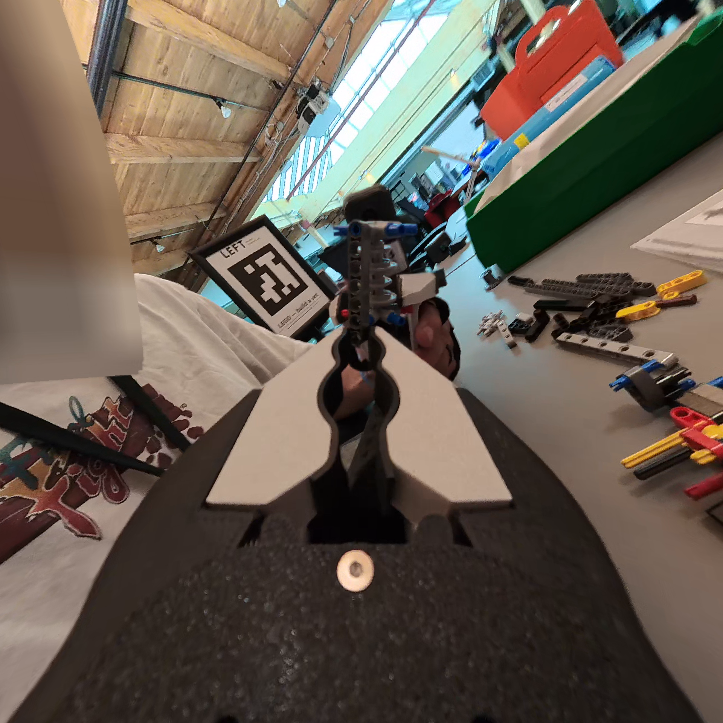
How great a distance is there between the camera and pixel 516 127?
1167 millimetres

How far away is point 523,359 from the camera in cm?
27.8

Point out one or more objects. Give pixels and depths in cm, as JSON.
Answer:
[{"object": "green bin", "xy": [586, 188], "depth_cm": 37.8}]

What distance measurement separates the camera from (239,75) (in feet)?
11.982

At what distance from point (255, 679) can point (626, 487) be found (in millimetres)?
179

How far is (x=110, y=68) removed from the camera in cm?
216.0

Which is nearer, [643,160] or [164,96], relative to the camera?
[643,160]

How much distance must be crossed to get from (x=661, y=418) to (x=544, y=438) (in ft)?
0.193

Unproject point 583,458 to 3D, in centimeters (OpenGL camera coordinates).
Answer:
(12.5, -5.5, -17.1)

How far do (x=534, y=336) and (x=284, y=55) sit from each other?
542.2 cm

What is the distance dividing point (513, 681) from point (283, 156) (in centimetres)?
602.4

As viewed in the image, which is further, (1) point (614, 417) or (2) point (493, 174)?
(2) point (493, 174)

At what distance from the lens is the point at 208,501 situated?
64 mm

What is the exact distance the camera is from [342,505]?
0.873ft

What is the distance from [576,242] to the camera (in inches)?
14.92

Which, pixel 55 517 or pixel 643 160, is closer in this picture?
pixel 55 517

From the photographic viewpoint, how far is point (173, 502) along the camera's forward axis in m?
0.064

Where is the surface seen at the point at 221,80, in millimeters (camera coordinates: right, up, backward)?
(-1621, 3262, -3515)
